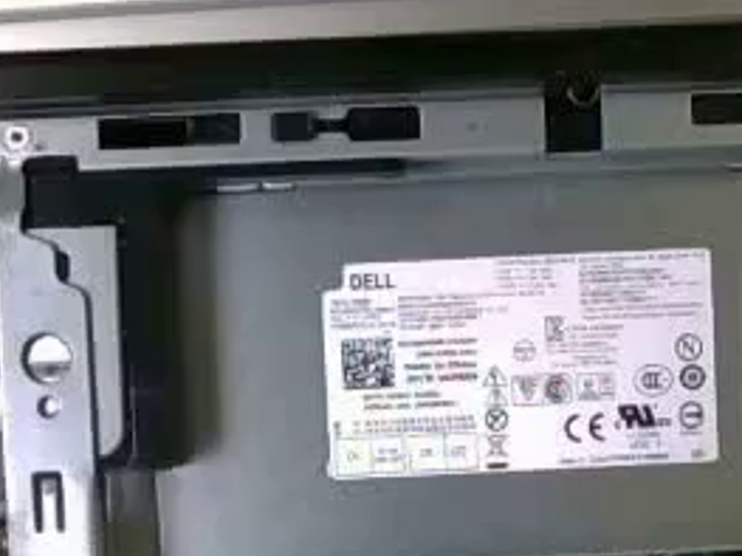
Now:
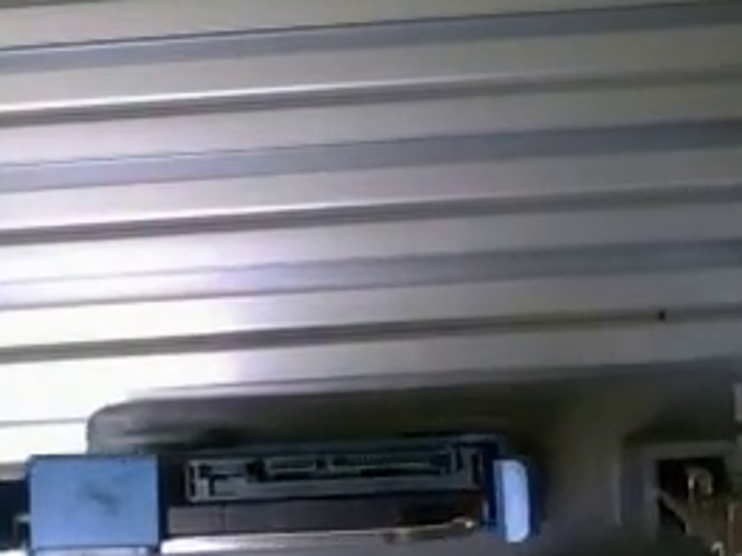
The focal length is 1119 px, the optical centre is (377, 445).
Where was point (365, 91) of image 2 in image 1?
out of view
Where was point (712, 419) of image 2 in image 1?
hidden
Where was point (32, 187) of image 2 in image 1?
out of view
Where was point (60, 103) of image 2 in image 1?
out of view
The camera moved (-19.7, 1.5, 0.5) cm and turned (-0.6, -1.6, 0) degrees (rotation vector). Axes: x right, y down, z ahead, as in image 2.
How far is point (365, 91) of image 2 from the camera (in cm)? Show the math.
In image 1: out of view, so can't triangulate
Estimated depth: about 37.2 cm
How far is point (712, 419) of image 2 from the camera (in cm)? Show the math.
In image 1: hidden, so can't triangulate
Estimated depth: about 37.2 cm
